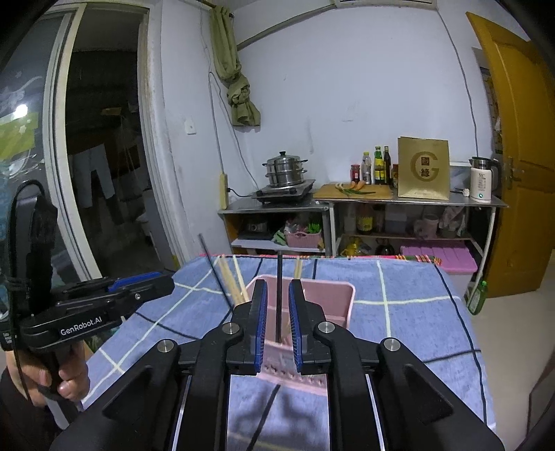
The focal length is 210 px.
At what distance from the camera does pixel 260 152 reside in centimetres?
166.7

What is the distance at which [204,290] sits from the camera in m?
0.534

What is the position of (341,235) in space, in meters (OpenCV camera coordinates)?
(0.436, 0.019, 1.384)

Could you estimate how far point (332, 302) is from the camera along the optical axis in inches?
10.99

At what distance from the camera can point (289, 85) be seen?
4.407ft

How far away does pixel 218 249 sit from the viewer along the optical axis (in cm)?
145.8

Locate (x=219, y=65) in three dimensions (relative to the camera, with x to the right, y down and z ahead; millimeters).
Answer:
(-420, -1243, 1185)

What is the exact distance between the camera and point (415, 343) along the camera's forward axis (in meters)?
0.270

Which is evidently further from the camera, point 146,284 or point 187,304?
point 187,304

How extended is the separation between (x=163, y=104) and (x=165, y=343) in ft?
4.347

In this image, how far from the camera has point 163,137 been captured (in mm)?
1023

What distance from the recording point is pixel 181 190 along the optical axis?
45.09 inches

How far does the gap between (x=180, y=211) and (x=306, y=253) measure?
0.829 m

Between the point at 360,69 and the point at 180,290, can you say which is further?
the point at 360,69

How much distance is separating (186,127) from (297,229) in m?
0.942

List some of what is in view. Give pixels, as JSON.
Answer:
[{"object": "black chopstick", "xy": [278, 295]}]

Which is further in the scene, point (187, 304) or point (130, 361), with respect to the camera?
point (187, 304)

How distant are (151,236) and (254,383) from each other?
2.256 metres
